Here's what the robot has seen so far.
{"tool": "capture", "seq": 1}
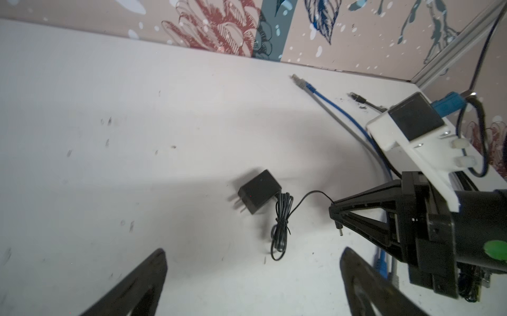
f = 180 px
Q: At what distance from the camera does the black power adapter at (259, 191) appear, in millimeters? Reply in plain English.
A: I'd estimate 236 millimeters.
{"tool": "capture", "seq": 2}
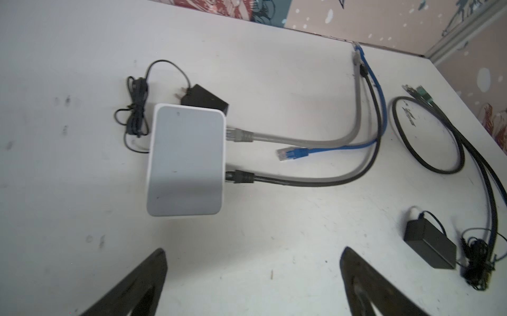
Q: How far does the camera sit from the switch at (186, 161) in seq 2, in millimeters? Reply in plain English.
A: Close to 172 millimeters.
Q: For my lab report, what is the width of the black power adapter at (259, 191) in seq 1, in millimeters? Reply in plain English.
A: 35 millimeters wide.
